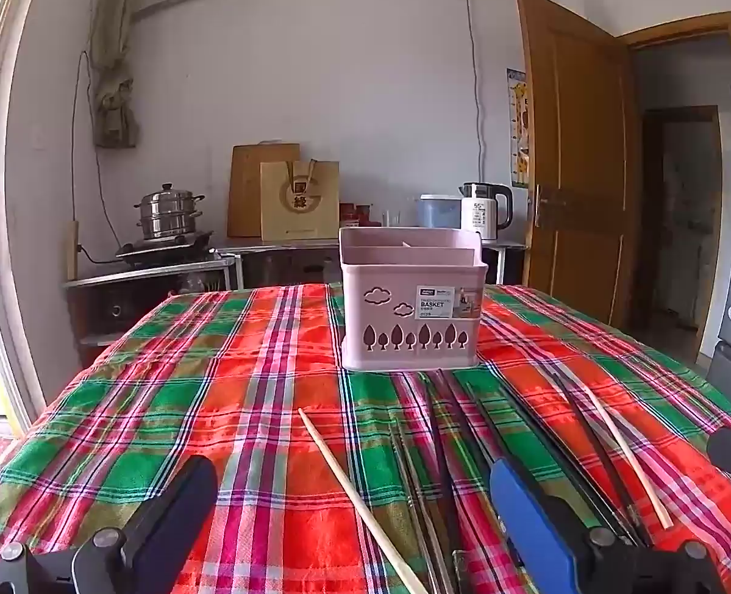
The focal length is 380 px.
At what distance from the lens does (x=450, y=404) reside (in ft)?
1.028

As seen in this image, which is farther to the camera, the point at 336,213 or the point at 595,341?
the point at 336,213

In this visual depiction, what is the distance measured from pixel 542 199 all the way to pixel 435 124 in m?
0.658

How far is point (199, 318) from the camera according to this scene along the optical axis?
0.554 m

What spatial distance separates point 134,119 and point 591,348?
2.005 m

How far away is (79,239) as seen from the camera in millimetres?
1229

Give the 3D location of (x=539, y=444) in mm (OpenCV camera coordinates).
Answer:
(138, 110, 253)

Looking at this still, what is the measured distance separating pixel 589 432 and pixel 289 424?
0.251 metres

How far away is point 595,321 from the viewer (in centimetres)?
55.2

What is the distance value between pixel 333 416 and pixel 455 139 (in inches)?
69.65

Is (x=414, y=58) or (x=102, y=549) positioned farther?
(x=414, y=58)

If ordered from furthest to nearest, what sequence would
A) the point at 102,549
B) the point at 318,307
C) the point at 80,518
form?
the point at 318,307, the point at 80,518, the point at 102,549

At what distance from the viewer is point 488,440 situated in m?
0.262

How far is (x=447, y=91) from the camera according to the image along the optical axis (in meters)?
1.675

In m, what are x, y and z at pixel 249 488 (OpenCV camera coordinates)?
(-0.074, 0.120, 0.207)

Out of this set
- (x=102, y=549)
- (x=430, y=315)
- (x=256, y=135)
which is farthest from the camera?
(x=256, y=135)

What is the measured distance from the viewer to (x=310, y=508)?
196 mm

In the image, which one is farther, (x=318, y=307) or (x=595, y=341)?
(x=318, y=307)

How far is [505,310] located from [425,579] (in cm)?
51.6

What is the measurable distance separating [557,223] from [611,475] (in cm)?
148.5

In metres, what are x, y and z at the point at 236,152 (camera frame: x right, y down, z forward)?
(-0.584, -0.689, 1.588)

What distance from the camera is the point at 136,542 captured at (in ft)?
0.177

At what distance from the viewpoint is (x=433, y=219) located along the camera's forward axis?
1612 millimetres
